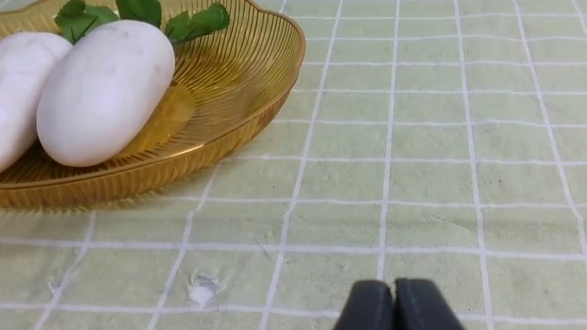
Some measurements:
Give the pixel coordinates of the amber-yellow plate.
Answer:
238,65
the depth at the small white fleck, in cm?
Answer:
34.3
